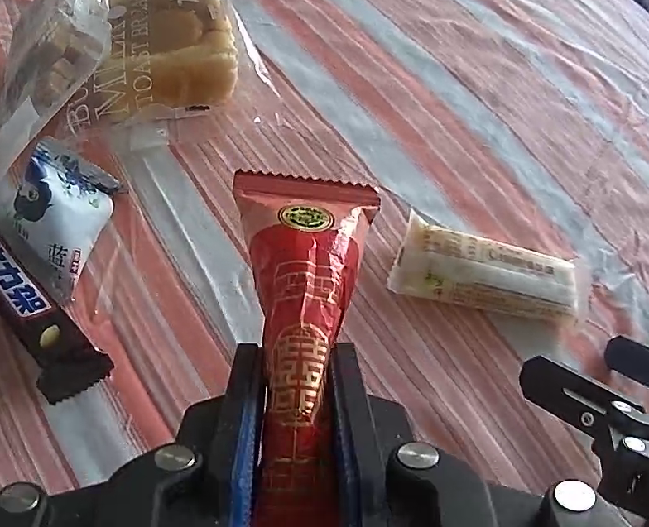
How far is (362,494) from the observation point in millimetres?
72

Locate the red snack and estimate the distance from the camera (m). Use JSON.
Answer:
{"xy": [299, 320], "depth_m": 0.111}

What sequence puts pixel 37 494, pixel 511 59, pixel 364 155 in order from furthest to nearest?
pixel 511 59 → pixel 364 155 → pixel 37 494

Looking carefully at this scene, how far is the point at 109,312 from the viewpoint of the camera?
0.640ft

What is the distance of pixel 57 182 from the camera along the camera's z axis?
178 millimetres

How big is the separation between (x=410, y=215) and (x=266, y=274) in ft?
0.464

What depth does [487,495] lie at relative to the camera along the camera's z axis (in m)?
0.068

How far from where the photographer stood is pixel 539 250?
0.256 meters

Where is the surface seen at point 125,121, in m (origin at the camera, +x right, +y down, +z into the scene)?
(-0.090, -0.064, 0.211)

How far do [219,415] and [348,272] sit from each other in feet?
0.175

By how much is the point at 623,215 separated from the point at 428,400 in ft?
0.623

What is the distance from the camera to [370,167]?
0.259 m

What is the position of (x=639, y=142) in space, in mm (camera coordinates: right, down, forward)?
(245, -88, 331)

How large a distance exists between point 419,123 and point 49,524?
27.1 centimetres

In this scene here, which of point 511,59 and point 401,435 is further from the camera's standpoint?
point 511,59

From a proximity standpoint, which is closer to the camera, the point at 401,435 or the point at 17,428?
the point at 401,435

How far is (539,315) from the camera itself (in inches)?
8.85

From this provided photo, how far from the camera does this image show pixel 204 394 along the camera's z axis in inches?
7.39
